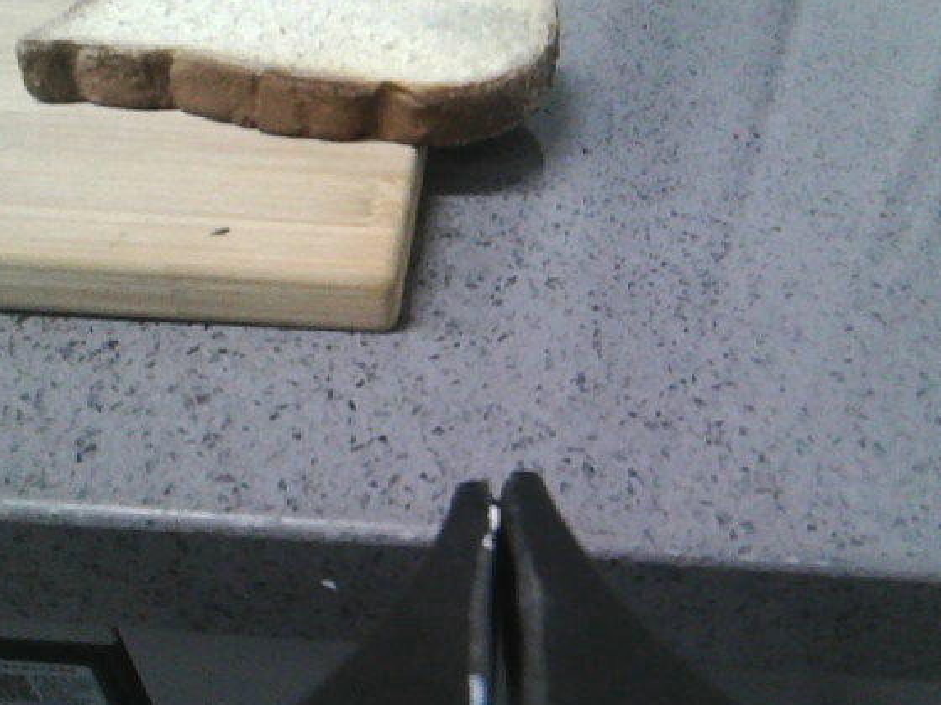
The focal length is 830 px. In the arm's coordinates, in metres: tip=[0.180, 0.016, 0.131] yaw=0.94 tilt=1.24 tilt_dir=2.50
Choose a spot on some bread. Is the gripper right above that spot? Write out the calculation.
Bread: at (304, 32)
Where the gripper would land: (508, 651)
Gap right in the picture ≈ -0.056 m
Gap up in the picture ≈ 0.167 m
Picture right, in the arm's axes = (cos(yaw), sin(yaw)) = (cos(0.94), sin(0.94)) = (0.590, 0.808)
Picture up, in the arm's axes = (-sin(yaw), cos(yaw)) = (-0.808, 0.590)
Move = gap right · picture right + gap up · picture up = -0.056 · (0.590, 0.808) + 0.167 · (-0.808, 0.590) = (-0.168, 0.053) m
Target = tip + move = (0.180, 0.016) + (-0.168, 0.053) = (0.012, 0.069) m
Distance to move = √((-0.168)² + 0.053²) = 0.176 m
Lined up (within 0.02 m)? 0.176 ≥ 0.02, so no
